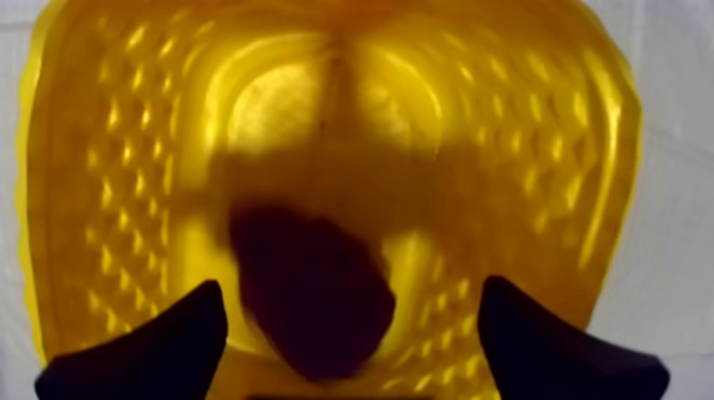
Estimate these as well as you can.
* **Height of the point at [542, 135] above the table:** 6 centimetres
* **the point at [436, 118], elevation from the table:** 0 centimetres
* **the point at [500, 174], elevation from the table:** 4 centimetres
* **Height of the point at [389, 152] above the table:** 0 centimetres
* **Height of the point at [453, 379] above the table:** 4 centimetres
